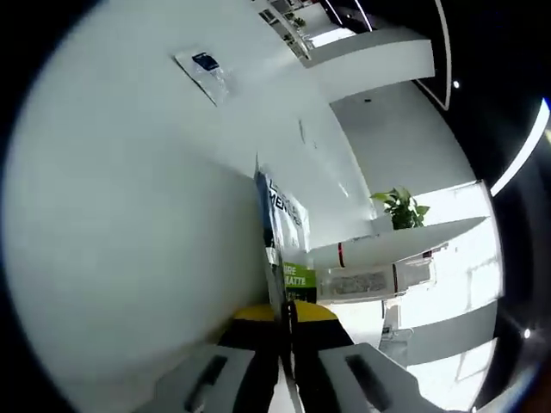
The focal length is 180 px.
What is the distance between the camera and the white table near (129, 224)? Maybe 0.056 m.
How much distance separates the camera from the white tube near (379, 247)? Its depth is about 0.139 m.
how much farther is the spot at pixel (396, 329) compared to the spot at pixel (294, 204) Roughly 1.498 m farther from the camera.
